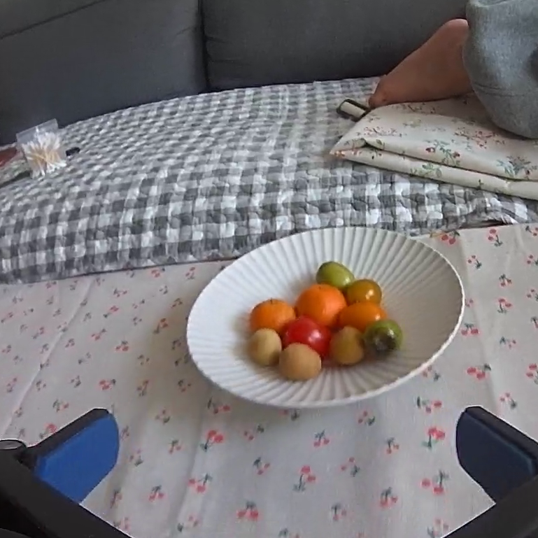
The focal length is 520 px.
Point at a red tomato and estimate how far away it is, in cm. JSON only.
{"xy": [305, 329], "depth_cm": 38.4}
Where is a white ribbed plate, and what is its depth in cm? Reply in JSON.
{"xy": [421, 287], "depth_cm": 40.9}
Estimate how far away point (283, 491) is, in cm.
31.5
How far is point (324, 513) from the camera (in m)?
0.294
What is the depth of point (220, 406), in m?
0.385
